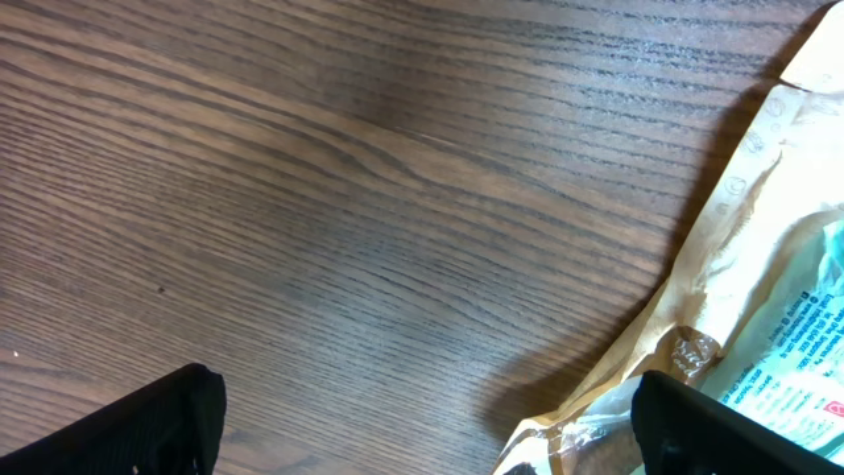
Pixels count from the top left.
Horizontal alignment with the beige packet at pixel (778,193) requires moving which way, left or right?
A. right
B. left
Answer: A
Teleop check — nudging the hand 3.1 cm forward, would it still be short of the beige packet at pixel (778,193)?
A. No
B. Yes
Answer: B
